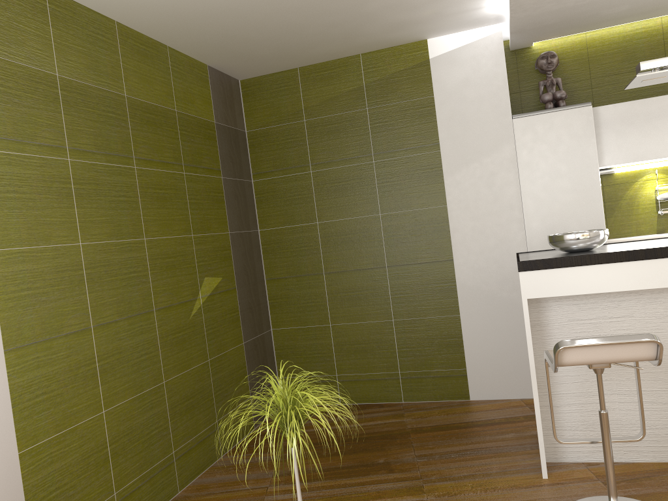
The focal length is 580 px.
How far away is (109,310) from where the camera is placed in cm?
299

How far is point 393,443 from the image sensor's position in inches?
147

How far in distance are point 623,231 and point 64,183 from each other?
390cm

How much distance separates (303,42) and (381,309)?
6.83ft

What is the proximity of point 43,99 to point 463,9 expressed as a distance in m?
2.63

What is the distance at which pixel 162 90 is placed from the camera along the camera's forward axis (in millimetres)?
3686

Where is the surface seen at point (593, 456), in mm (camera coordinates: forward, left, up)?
(3110, -1394, -1110)

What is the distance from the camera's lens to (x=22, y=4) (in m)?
2.65

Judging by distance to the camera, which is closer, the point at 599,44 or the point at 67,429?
the point at 67,429

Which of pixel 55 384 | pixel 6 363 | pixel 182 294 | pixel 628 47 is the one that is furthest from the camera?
pixel 628 47

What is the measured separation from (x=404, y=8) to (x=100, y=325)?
8.58ft

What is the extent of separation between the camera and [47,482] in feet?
8.18

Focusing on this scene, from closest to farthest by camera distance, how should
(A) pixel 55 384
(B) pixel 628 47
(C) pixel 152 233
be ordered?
1. (A) pixel 55 384
2. (C) pixel 152 233
3. (B) pixel 628 47

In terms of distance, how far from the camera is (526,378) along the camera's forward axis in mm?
4285

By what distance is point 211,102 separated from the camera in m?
4.29

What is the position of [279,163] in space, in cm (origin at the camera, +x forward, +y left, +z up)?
(475, 45, 71)

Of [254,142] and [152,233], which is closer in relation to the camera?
[152,233]

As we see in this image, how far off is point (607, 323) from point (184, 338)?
244 cm

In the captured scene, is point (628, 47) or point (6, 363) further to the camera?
point (628, 47)

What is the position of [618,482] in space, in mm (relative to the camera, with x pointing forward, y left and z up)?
(2857, -1403, -1145)

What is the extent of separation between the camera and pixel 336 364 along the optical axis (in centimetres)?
471

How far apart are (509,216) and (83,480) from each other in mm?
3191

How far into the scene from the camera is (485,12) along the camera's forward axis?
3.91 m
